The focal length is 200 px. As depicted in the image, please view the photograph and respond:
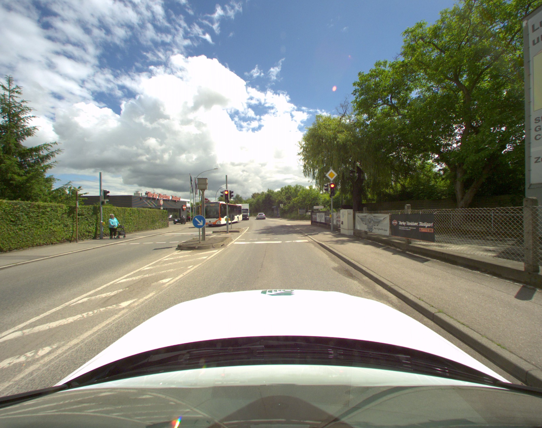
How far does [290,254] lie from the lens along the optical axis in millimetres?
7285

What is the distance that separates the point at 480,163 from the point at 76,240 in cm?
2577

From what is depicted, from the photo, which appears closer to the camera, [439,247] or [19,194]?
[439,247]

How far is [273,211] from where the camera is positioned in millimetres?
66559

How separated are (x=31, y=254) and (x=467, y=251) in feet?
50.4

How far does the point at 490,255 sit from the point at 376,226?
12.1 ft

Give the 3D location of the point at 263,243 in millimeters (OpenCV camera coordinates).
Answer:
(-541, 1471, 9908)

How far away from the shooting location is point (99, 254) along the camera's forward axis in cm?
846

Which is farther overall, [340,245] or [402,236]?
[340,245]

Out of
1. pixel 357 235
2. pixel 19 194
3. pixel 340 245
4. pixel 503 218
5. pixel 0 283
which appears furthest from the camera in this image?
pixel 503 218

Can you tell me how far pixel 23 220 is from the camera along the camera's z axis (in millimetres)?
8823

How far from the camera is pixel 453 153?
13.1m

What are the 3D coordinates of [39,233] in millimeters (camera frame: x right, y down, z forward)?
(-11053, 959, 9538)

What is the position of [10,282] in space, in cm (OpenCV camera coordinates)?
(-647, 167, 497)

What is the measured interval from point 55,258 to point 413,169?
2876 centimetres

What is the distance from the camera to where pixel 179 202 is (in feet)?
146

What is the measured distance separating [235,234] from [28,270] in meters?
9.38

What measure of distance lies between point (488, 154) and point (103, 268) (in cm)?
1784

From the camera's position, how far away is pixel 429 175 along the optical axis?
2135 centimetres

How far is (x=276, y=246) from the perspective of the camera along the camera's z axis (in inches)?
363

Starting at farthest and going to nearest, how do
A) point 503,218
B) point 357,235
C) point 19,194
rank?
point 503,218
point 19,194
point 357,235

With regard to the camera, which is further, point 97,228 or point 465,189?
point 465,189

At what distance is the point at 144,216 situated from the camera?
1808cm
